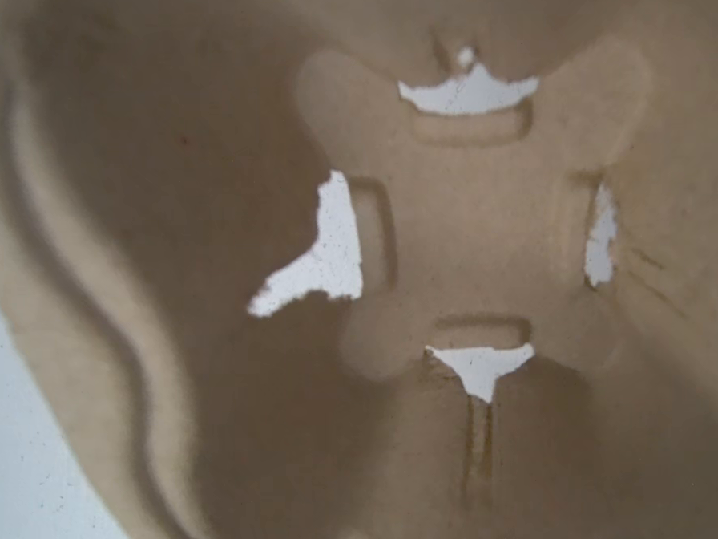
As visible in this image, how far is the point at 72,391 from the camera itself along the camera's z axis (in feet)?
0.222

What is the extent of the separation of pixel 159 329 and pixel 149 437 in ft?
0.046

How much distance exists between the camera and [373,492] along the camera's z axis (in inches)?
3.98

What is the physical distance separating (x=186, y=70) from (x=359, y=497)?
72 mm

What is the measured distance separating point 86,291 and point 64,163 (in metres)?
0.013

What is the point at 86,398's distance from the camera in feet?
0.224

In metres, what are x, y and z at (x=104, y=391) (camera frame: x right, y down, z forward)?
(-0.029, 0.014, 0.068)

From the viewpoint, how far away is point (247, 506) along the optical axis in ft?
0.288

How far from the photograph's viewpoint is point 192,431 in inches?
3.03

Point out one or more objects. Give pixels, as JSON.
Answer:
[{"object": "tan cup carrier", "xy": [477, 253]}]

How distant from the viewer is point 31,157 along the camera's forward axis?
6.1 cm

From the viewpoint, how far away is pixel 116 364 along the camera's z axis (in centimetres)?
6.8

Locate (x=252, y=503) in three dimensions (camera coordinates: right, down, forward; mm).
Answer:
(-17, 36, 89)

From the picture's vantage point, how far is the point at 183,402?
75 mm
